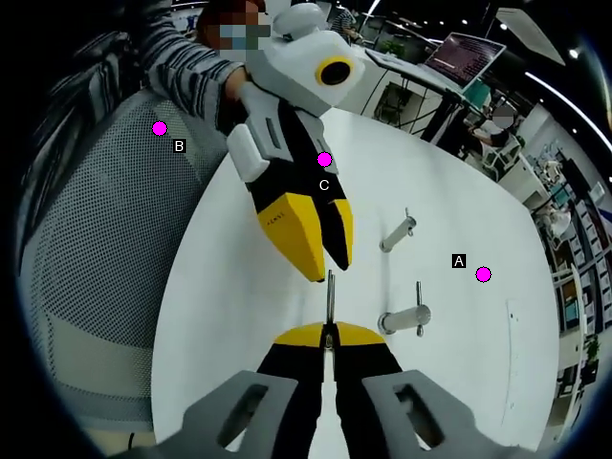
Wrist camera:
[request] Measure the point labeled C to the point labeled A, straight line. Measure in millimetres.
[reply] 358
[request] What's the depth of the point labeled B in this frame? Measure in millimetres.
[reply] 171
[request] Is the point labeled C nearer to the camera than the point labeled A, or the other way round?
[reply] point labeled C
